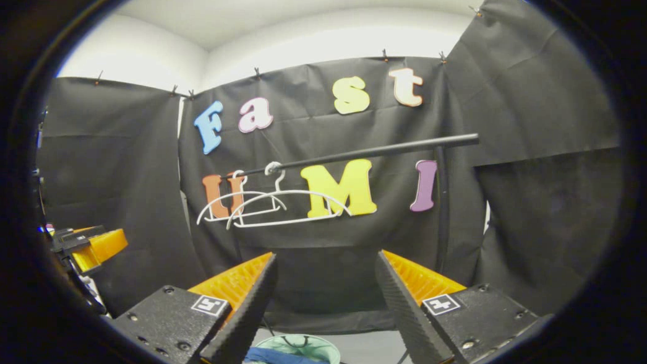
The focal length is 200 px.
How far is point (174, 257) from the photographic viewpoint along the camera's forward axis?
90.0cm

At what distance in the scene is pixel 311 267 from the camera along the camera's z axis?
979 mm

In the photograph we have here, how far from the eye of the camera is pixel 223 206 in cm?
98.7

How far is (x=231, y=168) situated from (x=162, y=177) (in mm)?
512

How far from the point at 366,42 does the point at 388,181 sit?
1.23 meters

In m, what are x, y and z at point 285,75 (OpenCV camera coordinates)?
(-0.227, -0.708, 1.013)

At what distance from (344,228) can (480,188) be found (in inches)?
30.81

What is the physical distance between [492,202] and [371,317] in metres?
1.03

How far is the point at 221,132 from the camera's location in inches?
40.80

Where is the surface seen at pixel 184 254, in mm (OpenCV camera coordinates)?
(-851, 510, 931)

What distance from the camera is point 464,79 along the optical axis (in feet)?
2.35

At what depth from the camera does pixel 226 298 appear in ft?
0.28

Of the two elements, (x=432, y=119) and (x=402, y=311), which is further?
(x=432, y=119)

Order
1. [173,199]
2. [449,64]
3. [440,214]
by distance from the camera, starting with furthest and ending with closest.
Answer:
[173,199], [449,64], [440,214]

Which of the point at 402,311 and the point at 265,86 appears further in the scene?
the point at 265,86

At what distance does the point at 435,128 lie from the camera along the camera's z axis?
0.89 m

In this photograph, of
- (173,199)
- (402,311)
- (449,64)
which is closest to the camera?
(402,311)

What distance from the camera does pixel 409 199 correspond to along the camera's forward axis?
0.92 meters

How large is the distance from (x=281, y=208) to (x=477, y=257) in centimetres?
116.9

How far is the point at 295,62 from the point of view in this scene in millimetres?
1197

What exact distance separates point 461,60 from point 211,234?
5.770ft

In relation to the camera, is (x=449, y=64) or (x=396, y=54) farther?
(x=396, y=54)

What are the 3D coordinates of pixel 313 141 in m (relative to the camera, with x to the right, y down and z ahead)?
(-0.049, -0.231, 0.987)
